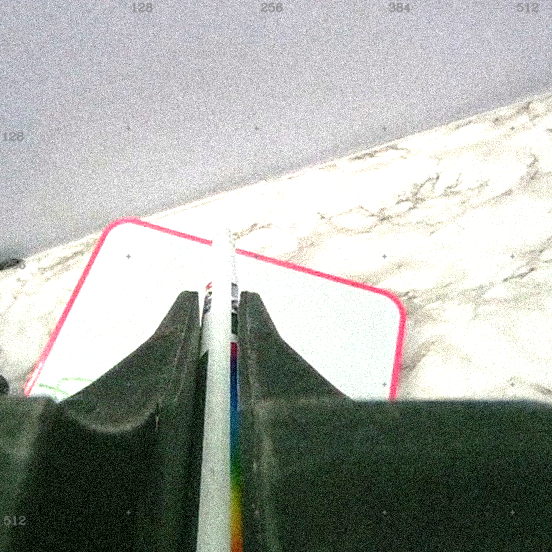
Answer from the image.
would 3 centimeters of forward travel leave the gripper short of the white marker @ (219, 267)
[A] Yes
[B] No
B
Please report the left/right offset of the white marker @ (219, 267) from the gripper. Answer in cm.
Left 0.2 centimeters
